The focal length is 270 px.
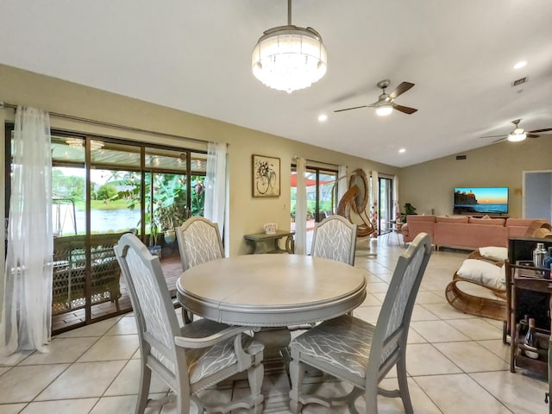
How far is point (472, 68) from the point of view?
3.33 metres

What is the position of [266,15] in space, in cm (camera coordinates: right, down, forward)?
(-7, -142, 203)

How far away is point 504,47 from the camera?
297 cm

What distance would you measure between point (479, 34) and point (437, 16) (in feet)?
2.27

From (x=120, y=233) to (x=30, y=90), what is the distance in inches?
58.8

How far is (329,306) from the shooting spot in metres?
1.40

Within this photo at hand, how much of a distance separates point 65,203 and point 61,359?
136 cm

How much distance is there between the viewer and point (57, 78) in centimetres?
241

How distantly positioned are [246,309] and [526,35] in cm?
385

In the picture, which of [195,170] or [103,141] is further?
[195,170]

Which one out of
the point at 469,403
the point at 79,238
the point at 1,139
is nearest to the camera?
the point at 469,403

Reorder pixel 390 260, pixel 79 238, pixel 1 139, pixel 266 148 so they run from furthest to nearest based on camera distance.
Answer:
pixel 390 260 > pixel 266 148 > pixel 79 238 > pixel 1 139

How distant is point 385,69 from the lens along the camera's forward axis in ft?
10.1

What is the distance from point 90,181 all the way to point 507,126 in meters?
8.54

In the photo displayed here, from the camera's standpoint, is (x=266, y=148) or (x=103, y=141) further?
(x=266, y=148)

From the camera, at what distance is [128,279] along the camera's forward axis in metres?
1.39

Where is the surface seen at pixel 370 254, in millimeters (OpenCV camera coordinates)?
(2082, 1036, 6016)

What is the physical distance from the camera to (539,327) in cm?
206

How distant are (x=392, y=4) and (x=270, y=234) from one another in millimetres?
3148

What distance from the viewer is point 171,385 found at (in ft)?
4.20

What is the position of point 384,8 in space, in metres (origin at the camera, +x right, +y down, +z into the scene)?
(0.83, -1.53, 2.10)

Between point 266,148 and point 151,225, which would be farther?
point 266,148

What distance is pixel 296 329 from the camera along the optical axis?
234 cm
